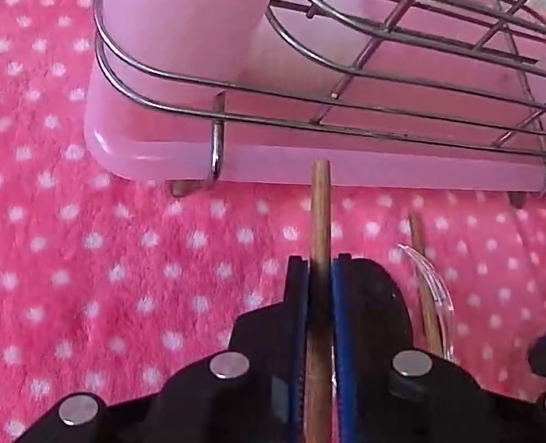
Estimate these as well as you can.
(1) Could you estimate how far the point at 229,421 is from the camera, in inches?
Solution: The camera is 3.0 in from the point at 229,421.
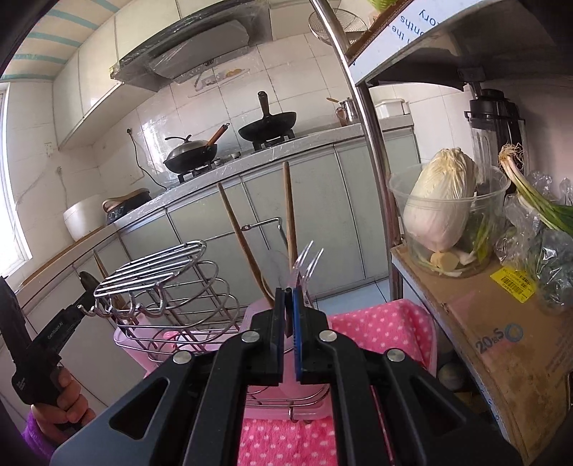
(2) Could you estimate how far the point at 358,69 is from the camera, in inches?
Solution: The camera is 11.1 in from the point at 358,69.
